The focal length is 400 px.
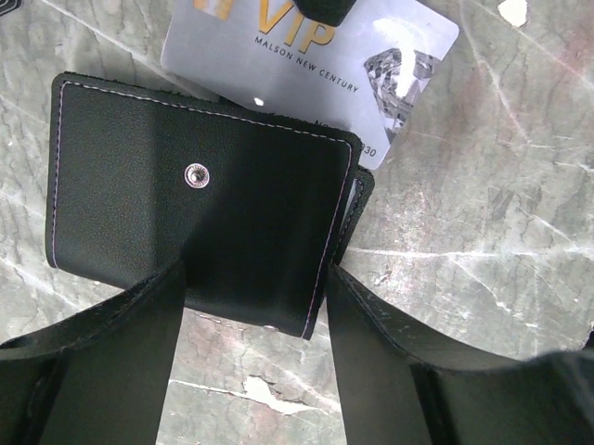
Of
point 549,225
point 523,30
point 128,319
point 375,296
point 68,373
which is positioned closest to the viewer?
point 68,373

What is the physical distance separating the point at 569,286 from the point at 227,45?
0.523 ft

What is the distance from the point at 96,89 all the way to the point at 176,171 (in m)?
0.037

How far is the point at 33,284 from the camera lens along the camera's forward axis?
0.542ft

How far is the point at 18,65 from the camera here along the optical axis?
139 mm

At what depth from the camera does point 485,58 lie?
13.9 centimetres

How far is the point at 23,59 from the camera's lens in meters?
0.138

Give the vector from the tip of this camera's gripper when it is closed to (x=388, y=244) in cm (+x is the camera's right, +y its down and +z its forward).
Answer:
(5.1, -1.0, 1.0)

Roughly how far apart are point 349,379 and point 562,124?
0.382ft

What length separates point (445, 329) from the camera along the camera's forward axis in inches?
6.69

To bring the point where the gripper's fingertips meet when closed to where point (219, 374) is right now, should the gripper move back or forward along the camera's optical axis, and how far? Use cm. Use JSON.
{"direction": "forward", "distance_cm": 2.9}

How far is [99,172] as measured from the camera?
0.445 ft

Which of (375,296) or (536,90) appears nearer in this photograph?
(375,296)

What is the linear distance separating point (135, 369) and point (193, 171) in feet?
0.225

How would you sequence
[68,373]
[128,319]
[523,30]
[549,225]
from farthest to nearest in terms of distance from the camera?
[549,225], [523,30], [128,319], [68,373]

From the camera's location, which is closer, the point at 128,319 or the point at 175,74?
the point at 128,319

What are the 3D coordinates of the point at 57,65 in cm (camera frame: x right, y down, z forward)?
(-8.7, -5.7, 13.9)

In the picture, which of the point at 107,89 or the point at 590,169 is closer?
the point at 107,89

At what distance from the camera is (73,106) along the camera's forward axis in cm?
13.0

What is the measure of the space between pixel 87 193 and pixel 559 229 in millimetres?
175

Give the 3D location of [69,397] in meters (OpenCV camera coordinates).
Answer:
(-0.037, 0.028, 0.061)

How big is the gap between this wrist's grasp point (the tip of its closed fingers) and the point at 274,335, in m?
0.038

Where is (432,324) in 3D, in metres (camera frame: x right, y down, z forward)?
(0.056, 0.043, 0.169)

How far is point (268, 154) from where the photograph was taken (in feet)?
0.440

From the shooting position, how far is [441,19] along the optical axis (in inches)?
5.31

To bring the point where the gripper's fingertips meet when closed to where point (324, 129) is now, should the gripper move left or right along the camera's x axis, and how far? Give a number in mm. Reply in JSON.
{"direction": "right", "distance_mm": 24}

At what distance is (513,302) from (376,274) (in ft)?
0.187
